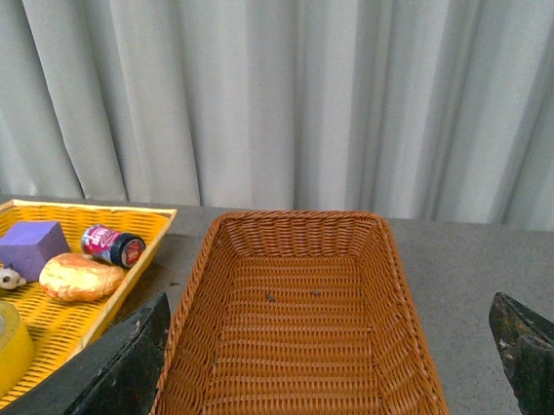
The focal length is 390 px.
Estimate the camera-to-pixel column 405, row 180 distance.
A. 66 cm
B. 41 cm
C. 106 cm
A
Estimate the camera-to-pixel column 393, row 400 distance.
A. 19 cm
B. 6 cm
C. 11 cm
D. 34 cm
D
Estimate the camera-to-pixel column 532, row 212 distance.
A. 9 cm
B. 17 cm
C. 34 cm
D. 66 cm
D
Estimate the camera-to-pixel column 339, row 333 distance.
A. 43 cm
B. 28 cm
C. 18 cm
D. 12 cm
A
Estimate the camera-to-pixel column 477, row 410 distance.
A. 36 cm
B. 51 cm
A
